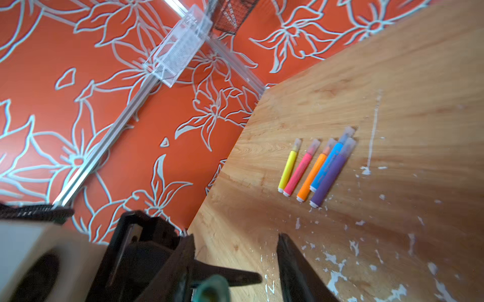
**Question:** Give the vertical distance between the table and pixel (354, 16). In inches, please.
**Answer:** 2.0

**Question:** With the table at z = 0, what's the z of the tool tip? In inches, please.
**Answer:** 8.2

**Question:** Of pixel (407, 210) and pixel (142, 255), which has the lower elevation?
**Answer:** pixel (407, 210)

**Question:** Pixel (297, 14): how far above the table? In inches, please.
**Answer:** 5.9

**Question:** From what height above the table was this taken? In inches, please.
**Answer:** 10.6

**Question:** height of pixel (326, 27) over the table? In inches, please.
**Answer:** 2.7

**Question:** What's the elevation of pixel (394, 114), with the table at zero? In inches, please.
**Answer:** 0.0

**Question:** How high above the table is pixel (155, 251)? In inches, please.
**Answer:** 9.2

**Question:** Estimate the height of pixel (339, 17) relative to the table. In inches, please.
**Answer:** 2.7

